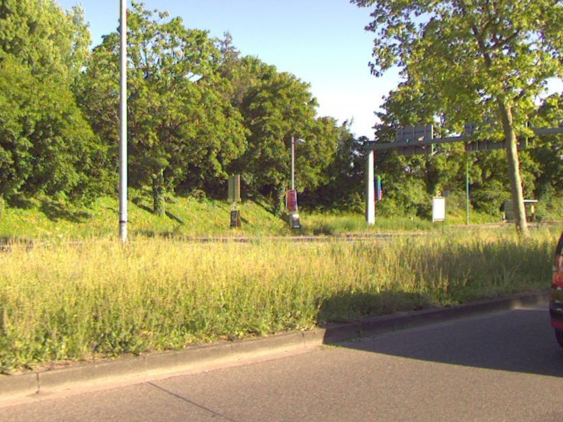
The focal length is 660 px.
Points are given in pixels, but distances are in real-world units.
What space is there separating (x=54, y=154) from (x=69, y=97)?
10.1ft

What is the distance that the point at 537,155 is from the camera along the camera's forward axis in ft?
264

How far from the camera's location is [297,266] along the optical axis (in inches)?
350

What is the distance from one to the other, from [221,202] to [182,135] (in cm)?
636

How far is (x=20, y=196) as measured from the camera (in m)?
35.7

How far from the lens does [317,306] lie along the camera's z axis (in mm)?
7573

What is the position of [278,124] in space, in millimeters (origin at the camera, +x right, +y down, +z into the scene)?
(-320, -5696, 46312)

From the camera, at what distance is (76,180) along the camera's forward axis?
3931cm

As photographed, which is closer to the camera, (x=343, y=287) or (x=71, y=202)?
(x=343, y=287)

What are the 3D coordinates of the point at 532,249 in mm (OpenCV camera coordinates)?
(2152, 322, 6472)

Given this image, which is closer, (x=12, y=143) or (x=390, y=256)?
(x=390, y=256)

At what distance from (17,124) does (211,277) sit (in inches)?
1078

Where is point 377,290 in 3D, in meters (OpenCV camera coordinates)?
(1.10, 0.91, 8.43)

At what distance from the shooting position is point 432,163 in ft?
222

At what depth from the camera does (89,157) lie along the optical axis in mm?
40856

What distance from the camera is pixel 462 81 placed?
2281cm

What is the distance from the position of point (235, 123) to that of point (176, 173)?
6.63 m

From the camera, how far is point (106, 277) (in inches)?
250

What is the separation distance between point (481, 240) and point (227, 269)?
21.9 feet

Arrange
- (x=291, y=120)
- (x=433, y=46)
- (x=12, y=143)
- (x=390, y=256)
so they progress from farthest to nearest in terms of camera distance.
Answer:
(x=291, y=120)
(x=12, y=143)
(x=433, y=46)
(x=390, y=256)

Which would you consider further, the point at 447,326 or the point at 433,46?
the point at 433,46

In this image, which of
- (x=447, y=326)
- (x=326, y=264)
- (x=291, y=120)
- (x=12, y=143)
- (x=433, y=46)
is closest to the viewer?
(x=447, y=326)

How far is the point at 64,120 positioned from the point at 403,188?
129ft
